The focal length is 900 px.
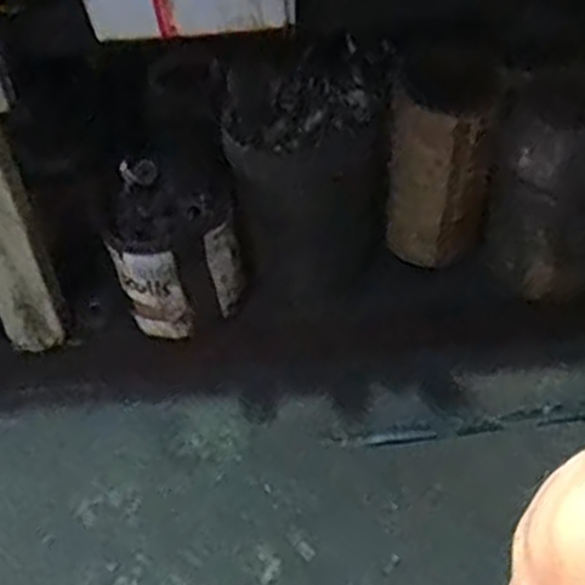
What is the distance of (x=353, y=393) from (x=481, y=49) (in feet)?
1.414

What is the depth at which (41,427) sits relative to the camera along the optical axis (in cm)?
112.2

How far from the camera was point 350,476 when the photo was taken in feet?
3.472

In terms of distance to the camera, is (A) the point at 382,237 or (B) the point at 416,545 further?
(A) the point at 382,237

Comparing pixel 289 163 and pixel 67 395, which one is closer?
pixel 289 163

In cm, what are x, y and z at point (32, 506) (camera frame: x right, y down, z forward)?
(-30.1, 24.9, 105.4)

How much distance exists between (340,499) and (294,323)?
0.712ft

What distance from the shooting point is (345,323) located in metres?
1.100

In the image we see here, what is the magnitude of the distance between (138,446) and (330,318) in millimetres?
279

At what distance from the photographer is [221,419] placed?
1.110 meters

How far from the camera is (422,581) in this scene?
96.1cm

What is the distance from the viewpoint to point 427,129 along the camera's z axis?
99.5cm

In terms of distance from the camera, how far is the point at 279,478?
105.5 cm

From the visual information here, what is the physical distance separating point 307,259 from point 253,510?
0.975 feet

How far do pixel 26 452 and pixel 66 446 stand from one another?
4.8 centimetres

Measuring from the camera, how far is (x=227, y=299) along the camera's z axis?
3.526ft

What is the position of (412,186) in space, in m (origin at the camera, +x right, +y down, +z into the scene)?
(0.139, -0.123, 1.057)

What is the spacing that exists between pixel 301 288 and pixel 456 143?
0.244 meters

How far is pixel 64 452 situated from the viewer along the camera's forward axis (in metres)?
1.097

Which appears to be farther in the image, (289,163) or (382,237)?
(382,237)

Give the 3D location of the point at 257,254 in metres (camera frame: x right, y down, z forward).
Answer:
(-0.039, -0.043, 1.055)
